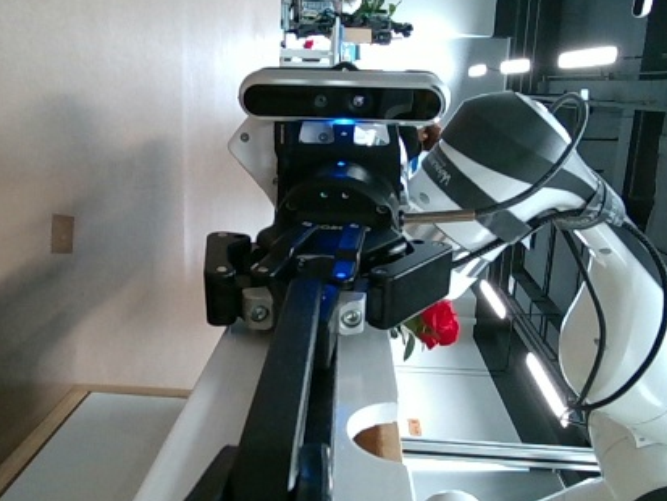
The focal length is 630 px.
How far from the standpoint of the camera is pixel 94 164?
41.7 cm

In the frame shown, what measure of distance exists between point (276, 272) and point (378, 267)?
0.049 m

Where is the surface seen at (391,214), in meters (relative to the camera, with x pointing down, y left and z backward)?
(-0.017, -0.027, -0.298)

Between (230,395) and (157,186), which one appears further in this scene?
(157,186)

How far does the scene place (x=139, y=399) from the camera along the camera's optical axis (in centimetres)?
39.0

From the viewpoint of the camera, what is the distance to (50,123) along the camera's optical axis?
353mm

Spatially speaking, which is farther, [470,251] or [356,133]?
[470,251]

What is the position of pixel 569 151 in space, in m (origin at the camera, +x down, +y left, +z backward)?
(-0.075, -0.177, -0.477)

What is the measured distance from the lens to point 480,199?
0.485m

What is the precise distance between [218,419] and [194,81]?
1.778 feet

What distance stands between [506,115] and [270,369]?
1.200ft

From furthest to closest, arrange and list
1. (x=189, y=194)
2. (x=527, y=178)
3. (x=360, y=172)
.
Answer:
(x=189, y=194) > (x=527, y=178) > (x=360, y=172)

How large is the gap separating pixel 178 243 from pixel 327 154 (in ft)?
1.217

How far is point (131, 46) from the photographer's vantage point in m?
0.478

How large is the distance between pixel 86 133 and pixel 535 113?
326 mm

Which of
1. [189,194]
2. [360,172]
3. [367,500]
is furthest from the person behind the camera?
[189,194]

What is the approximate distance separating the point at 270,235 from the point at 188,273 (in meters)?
0.411

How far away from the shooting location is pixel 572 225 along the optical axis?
0.528m

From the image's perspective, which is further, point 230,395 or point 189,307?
point 189,307

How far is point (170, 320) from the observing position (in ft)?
2.059

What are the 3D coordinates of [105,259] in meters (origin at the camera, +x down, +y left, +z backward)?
(0.006, 0.165, -0.446)

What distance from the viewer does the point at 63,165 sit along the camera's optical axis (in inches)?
14.66

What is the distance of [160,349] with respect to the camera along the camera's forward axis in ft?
1.964
